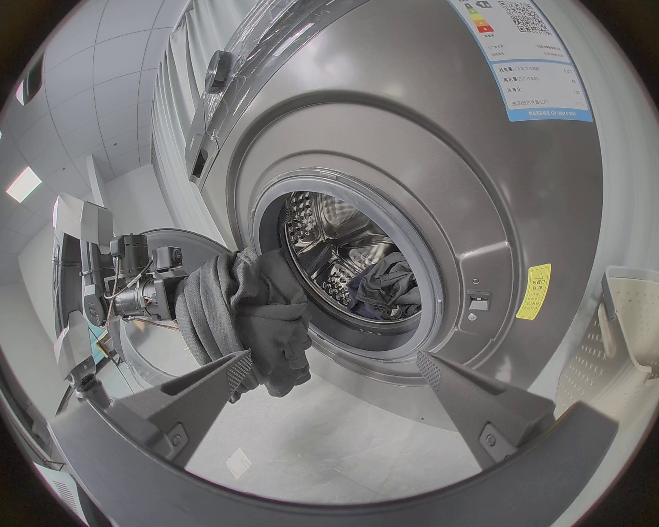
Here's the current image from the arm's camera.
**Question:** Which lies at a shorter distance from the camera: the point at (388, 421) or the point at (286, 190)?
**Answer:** The point at (286, 190)

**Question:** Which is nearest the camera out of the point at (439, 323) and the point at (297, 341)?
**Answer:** The point at (439, 323)

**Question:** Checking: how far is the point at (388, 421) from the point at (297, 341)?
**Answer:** 17.8 inches

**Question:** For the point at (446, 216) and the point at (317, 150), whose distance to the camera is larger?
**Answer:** The point at (317, 150)

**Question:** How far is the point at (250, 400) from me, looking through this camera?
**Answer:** 23.7 inches

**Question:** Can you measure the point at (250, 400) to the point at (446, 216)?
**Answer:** 35.3 inches

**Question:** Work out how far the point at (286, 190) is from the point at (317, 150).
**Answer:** 2.5 inches

